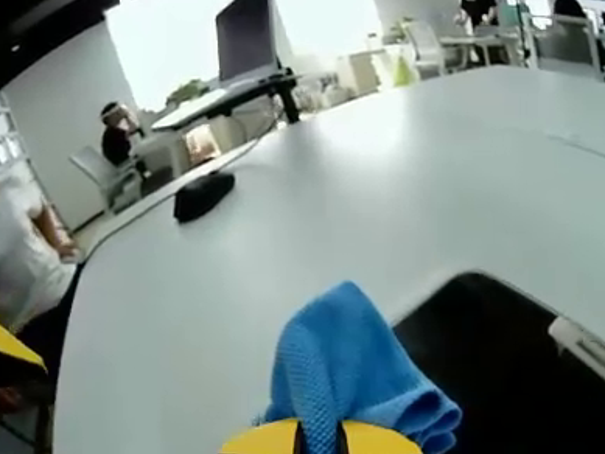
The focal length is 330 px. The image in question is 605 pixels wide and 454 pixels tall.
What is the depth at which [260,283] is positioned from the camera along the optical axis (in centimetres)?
22.9

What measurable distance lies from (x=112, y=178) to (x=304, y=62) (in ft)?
11.131

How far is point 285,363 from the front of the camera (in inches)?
4.71

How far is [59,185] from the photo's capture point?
11.768ft

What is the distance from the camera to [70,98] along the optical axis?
10.980ft

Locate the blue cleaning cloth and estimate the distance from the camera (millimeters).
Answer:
[350,369], 115 millimeters

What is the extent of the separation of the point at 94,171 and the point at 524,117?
234.0 centimetres

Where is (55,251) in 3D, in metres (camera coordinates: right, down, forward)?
(-0.859, 0.049, 0.907)

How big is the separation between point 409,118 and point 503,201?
28.3cm

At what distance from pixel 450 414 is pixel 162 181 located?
227.0 centimetres

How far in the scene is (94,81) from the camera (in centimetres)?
340.7

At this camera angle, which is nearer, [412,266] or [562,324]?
[562,324]

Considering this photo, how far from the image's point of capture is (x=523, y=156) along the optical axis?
0.918 ft

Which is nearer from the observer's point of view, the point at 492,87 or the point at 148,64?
the point at 492,87

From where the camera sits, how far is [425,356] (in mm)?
136

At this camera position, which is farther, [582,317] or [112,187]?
[112,187]

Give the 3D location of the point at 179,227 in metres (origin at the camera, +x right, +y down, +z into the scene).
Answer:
(-0.145, -0.002, 0.371)

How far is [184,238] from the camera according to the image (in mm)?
341
